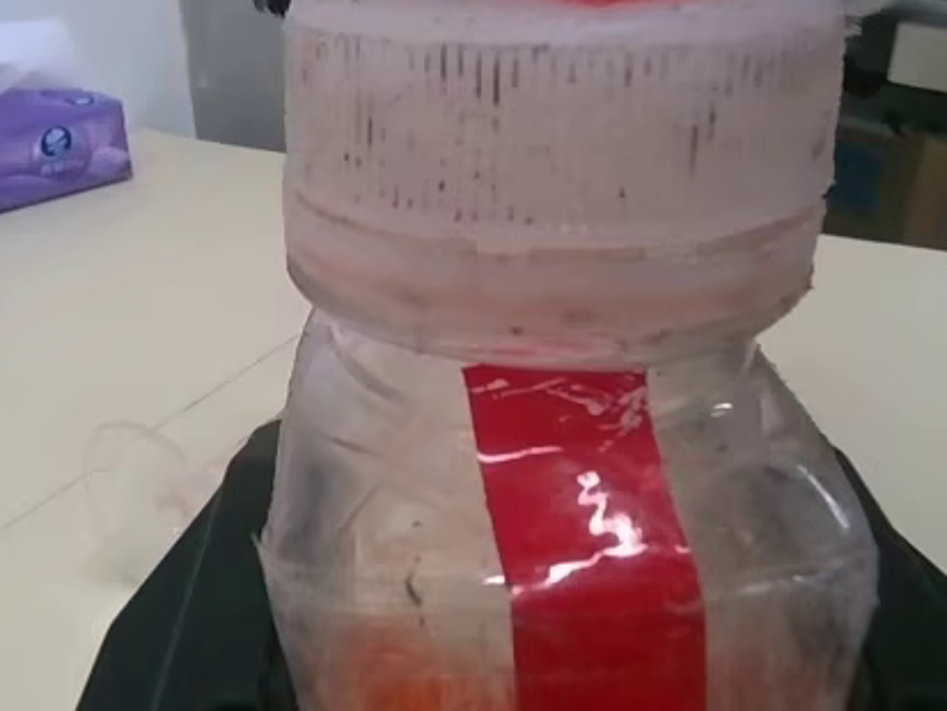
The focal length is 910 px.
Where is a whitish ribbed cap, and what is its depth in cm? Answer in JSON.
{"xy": [535, 177], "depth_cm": 5.5}
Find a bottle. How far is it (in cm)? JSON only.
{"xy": [560, 356], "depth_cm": 5.9}
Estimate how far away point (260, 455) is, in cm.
7.7
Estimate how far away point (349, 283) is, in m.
0.06
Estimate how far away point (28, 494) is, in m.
0.34
